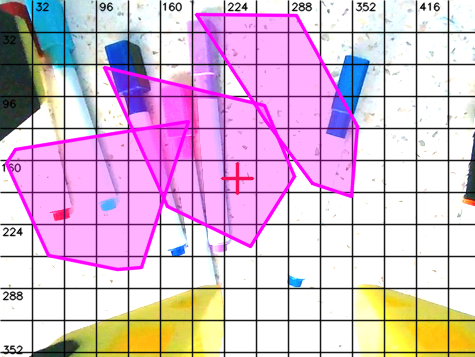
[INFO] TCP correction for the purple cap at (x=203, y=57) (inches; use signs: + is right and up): (-1, +2)
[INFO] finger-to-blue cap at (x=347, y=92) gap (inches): 4
